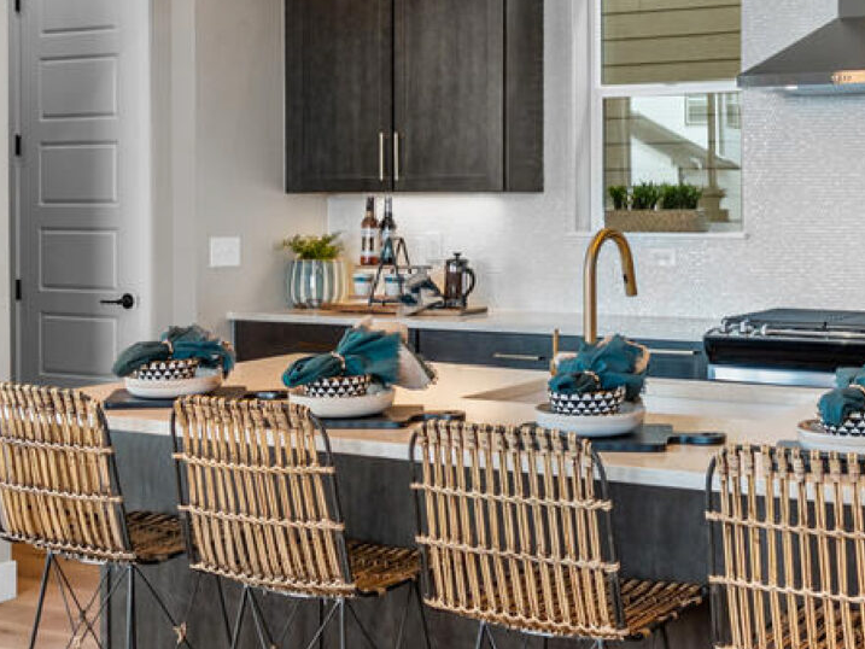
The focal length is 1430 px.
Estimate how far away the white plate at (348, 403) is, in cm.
297.5
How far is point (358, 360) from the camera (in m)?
3.05
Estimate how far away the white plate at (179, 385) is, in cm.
316.4
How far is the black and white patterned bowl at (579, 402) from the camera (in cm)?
277.9
